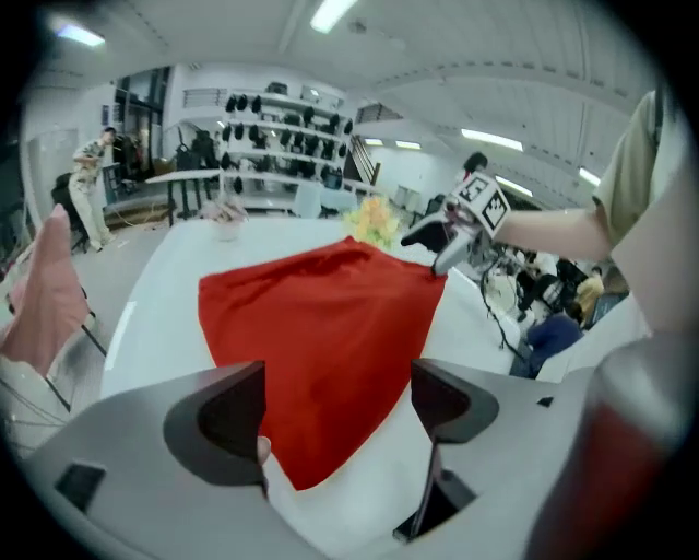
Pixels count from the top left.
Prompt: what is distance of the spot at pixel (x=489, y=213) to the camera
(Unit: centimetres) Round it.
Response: Estimated at 20 cm.

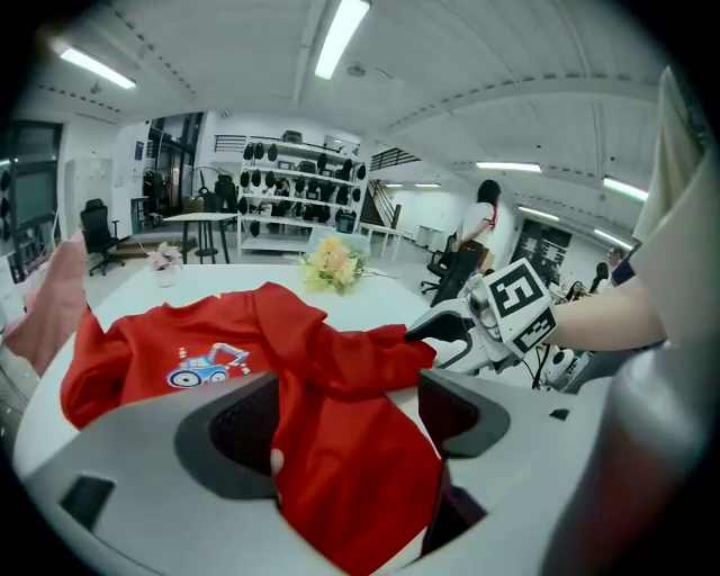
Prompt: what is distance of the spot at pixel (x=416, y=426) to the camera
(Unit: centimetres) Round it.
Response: Estimated at 15 cm.

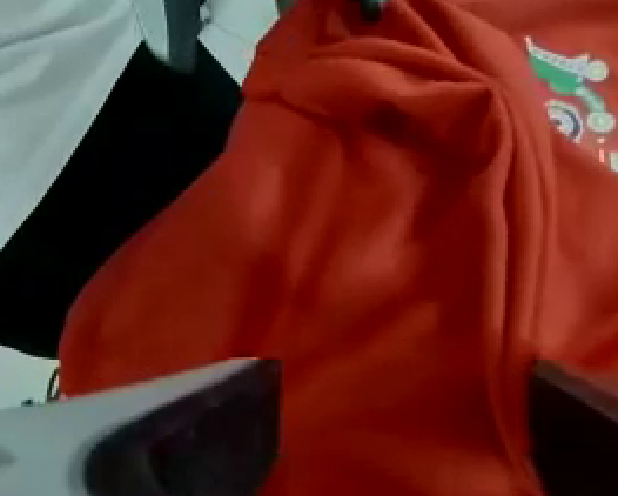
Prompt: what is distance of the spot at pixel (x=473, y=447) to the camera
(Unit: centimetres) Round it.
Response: Estimated at 11 cm.

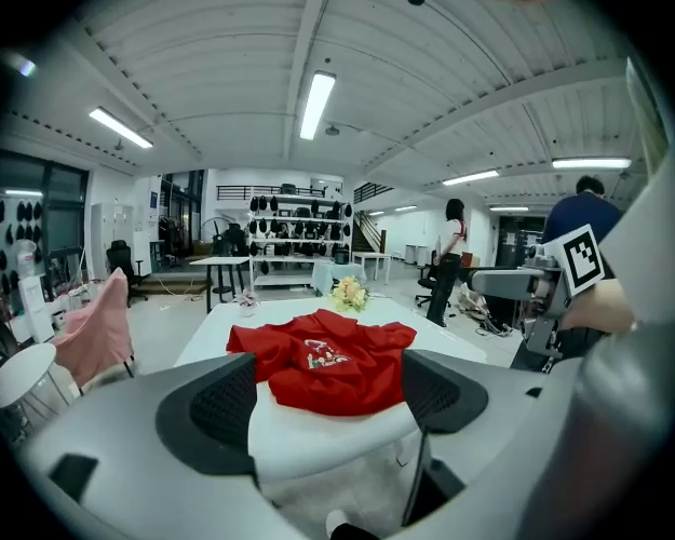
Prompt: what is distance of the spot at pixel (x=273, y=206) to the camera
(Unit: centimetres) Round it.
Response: Estimated at 273 cm.

